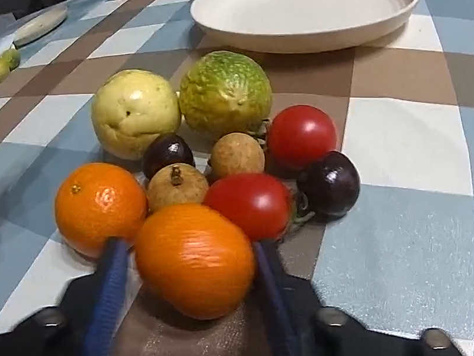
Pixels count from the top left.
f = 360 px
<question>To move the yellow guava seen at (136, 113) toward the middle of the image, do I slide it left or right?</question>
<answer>right</answer>
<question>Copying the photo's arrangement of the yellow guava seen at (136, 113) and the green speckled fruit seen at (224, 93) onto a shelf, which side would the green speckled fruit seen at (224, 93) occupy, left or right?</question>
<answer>right</answer>
